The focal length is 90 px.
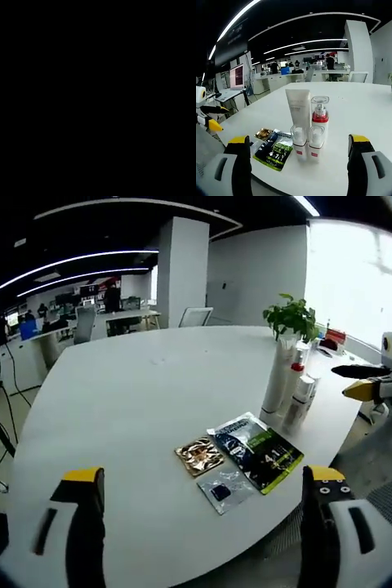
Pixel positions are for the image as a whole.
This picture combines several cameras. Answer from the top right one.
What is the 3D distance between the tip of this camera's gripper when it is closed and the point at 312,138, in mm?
39

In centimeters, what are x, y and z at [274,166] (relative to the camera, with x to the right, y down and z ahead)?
(-5.8, 19.5, 18.6)

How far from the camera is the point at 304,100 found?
191mm

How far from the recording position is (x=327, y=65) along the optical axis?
3.75m

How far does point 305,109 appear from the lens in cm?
19.5

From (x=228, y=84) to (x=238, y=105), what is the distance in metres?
3.62

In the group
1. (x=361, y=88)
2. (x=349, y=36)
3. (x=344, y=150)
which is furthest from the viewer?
(x=349, y=36)

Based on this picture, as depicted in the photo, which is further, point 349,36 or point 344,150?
point 349,36

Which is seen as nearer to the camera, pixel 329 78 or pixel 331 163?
pixel 331 163

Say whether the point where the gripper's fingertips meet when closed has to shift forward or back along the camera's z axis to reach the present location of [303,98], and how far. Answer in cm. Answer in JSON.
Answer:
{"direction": "forward", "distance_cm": 6.4}

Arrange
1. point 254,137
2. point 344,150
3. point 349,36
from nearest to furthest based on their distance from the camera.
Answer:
1. point 344,150
2. point 254,137
3. point 349,36

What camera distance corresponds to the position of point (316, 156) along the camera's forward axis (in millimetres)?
165

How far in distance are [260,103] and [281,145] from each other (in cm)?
49.4

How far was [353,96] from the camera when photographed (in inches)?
21.39

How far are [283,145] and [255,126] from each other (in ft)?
0.65

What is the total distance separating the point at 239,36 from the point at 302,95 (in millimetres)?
778

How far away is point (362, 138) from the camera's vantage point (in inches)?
2.66

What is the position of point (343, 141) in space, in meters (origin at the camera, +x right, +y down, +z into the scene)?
(0.164, 0.147, 0.228)

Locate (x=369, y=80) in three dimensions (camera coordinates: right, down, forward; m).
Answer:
(2.431, -0.561, 1.971)

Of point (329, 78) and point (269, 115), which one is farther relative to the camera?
point (329, 78)

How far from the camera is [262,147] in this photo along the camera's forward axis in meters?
0.26

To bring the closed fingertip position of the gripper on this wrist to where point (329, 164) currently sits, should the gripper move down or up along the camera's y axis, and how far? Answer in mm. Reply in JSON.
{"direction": "down", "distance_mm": 125}

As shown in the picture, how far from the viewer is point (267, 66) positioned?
545.1 centimetres

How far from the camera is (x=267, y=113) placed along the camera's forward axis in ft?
1.69

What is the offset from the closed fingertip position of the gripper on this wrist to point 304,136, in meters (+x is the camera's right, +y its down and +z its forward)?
(0.003, 0.026, 0.043)

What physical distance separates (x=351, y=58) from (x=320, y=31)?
2179 millimetres

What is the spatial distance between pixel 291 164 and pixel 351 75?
1.22 metres
